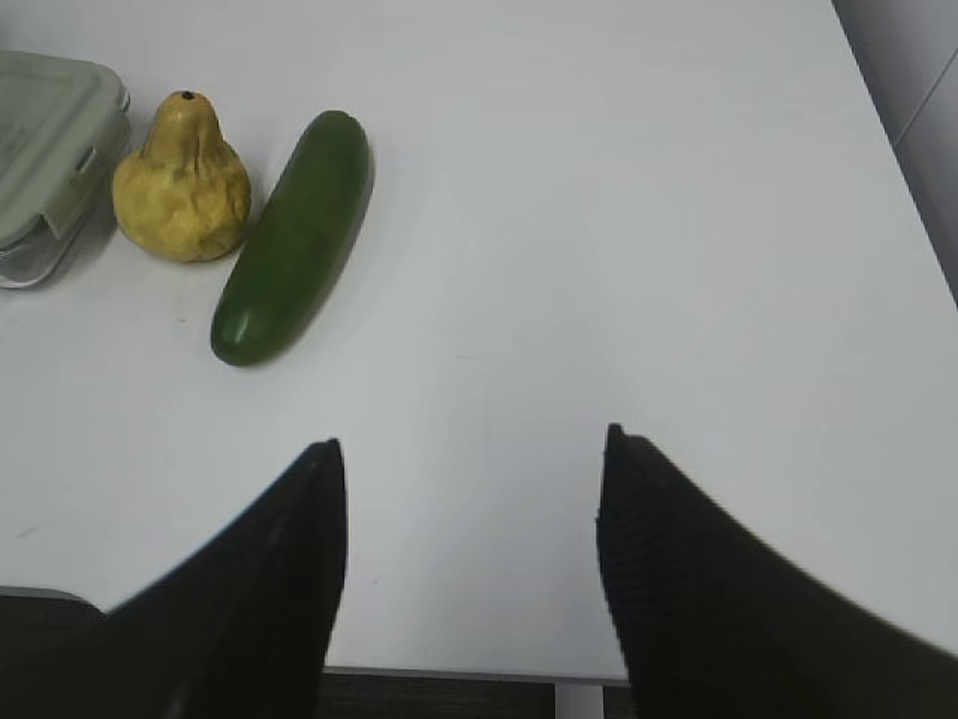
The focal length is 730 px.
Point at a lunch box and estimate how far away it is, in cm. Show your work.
Pixel: (47, 141)
Opposite edges: (65, 59), (65, 253)
Span in pixels = 253 − 59 = 194 px
Physical span ≈ 11.1 cm
Depth = focal length × physical span / span in pixels = 730 × 11.1 / 194 = 41.8 cm
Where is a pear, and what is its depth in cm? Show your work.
Pixel: (180, 180)
Opposite edges: (147, 250), (224, 139)
Span in pixels = √((224 − 147)² + (250 − 139)²) = 135 px
Physical span ≈ 7.1 cm
Depth = focal length × physical span / span in pixels = 730 × 7.1 / 135 = 38.4 cm
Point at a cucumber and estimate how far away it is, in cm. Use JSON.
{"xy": [292, 237], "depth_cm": 38.4}
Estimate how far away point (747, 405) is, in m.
0.38
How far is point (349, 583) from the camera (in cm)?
32.5
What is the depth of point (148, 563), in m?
0.33
